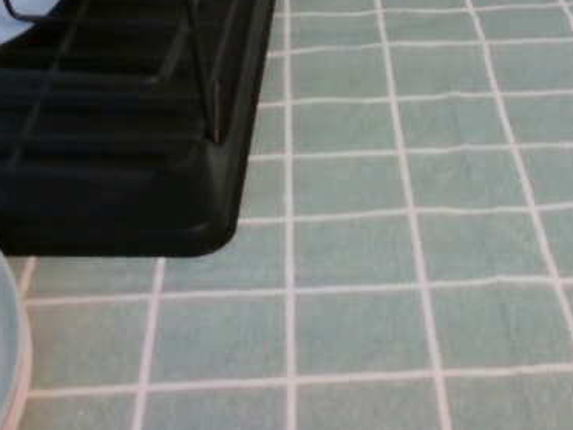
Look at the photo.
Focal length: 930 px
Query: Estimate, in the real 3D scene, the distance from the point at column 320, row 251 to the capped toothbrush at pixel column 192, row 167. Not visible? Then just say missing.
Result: missing
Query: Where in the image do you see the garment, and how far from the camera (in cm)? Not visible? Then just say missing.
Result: missing
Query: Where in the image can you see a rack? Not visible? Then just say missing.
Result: column 76, row 118
